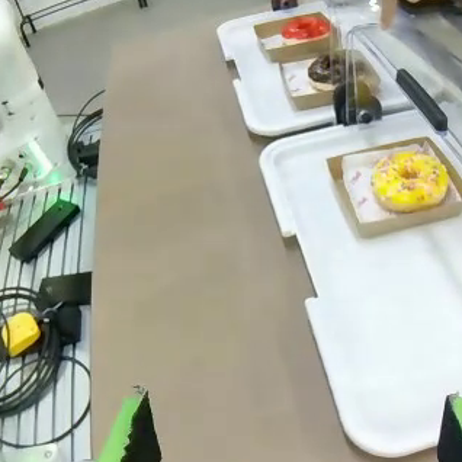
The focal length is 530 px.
For the longest reach from an image edge to the yellow donut, should the arm enter from the left or right edge? Left.
Where would you grab the cardboard tray near (449, 209), its left or right side, to pull it in toward the middle of the image? Left.
